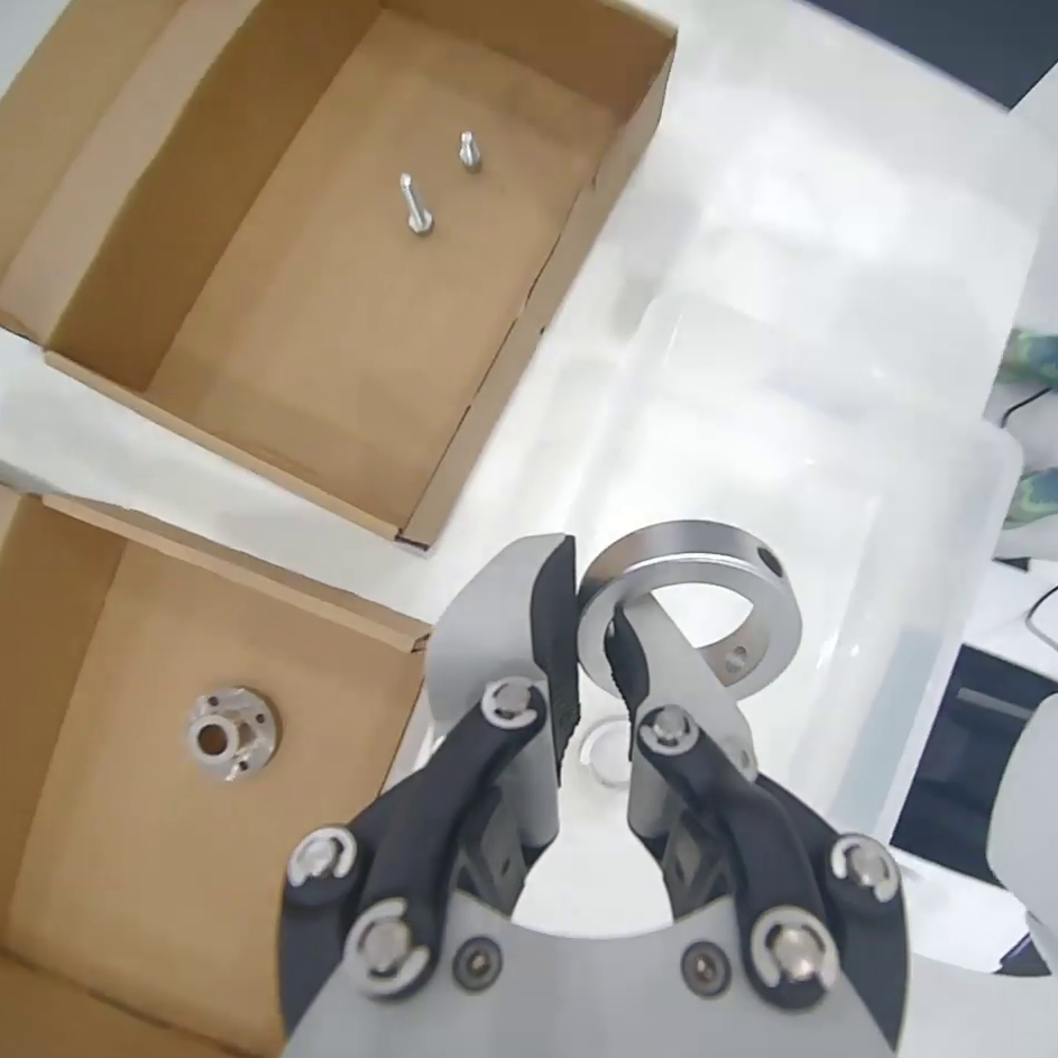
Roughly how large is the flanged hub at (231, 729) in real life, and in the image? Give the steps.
Real span ≈ 5.4 cm
Edges: (215, 689), (250, 772)
Span in the image = √((250 - 215)² + (772 - 689)²) = 90 px
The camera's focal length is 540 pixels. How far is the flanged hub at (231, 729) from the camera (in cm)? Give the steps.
Depth = focal length × real span / span in the image = 540 × 5.4 / 90 = 32.4 cm
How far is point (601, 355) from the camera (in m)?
0.341
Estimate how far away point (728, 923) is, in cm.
6.4
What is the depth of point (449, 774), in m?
0.080
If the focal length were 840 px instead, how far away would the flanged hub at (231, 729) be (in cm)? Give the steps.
Depth = focal length × real span / span in the image = 840 × 5.4 / 90 = 50.4 cm
